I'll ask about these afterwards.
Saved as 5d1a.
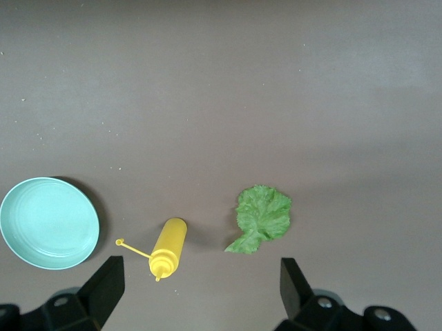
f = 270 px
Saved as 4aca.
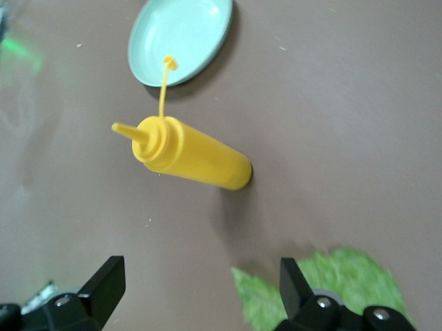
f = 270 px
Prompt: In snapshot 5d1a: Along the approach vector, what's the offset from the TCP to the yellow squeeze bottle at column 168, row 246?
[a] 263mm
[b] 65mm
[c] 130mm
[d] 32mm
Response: a

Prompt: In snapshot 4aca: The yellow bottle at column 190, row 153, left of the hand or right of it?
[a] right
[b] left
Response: b

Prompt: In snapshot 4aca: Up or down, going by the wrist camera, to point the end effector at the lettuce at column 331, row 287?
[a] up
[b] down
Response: b

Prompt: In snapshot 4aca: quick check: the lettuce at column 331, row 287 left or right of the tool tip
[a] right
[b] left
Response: a

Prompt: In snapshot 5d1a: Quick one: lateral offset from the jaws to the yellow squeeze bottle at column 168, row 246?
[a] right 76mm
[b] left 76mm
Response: b

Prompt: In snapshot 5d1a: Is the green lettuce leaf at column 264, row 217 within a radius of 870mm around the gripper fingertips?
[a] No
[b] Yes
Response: b

